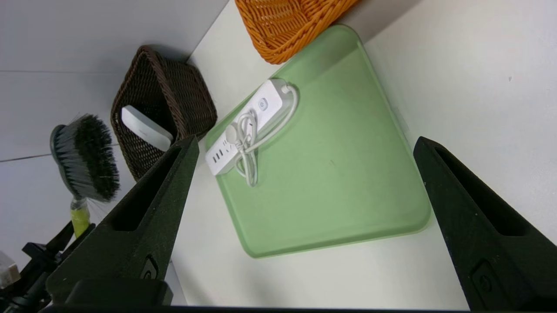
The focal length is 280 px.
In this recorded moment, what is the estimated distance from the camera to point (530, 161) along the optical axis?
249mm

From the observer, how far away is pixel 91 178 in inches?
16.34

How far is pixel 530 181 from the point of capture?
25.2cm

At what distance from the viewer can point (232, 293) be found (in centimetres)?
65.1

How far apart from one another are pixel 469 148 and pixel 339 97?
15.7 cm

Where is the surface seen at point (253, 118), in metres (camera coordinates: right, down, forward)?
(-0.041, -0.060, 0.429)

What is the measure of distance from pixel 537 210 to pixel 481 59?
0.146 meters

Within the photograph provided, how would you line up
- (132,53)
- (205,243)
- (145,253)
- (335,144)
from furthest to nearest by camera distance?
(205,243) → (132,53) → (335,144) → (145,253)

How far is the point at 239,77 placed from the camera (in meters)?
0.493

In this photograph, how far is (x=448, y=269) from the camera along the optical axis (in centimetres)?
31.4

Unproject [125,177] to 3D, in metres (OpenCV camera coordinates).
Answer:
(-0.480, 0.058, 0.867)

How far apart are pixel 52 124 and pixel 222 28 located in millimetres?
454

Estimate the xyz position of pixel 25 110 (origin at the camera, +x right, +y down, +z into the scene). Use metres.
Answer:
(-0.499, -0.093, 0.545)

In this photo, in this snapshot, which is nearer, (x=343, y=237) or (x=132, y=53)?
(x=343, y=237)

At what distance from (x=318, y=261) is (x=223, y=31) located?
0.425 meters

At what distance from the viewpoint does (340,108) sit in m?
0.369

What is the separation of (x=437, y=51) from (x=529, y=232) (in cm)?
26.5

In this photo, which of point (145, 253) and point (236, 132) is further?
point (236, 132)

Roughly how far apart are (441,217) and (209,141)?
1.741ft

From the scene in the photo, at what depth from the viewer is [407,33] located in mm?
299

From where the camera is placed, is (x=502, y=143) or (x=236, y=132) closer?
(x=502, y=143)

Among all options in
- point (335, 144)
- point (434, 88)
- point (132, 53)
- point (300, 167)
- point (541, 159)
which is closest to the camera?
point (541, 159)

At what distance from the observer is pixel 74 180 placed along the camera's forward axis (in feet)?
1.430
